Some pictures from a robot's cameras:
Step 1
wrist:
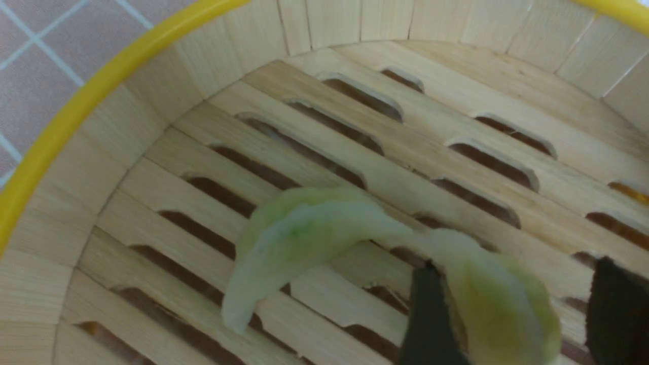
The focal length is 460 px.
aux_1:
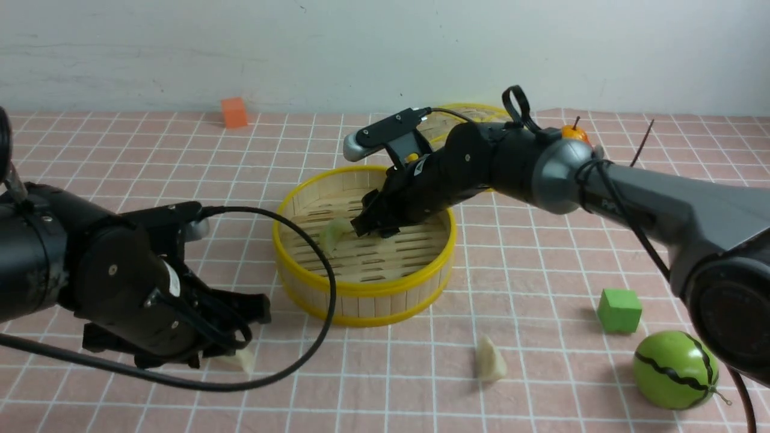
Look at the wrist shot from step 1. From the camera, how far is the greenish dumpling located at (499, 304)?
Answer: It's about 12.5 cm away.
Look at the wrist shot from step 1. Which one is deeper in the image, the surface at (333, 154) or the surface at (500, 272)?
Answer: It would be the surface at (333, 154).
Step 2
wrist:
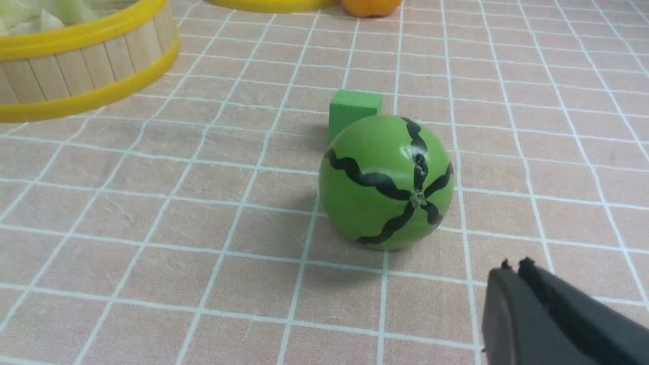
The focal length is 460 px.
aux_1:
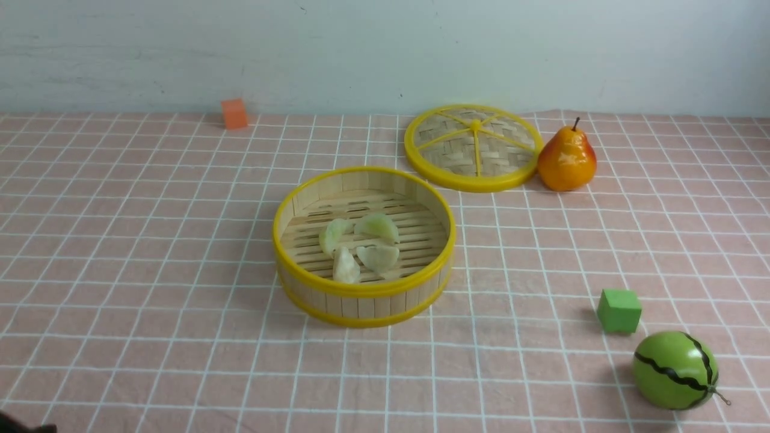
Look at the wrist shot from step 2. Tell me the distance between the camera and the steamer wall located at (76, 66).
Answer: The depth is 35.8 cm.
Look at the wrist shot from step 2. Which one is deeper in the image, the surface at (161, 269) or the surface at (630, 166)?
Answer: My answer is the surface at (630, 166).
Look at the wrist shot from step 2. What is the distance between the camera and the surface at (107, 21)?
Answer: About 35.9 cm from the camera.
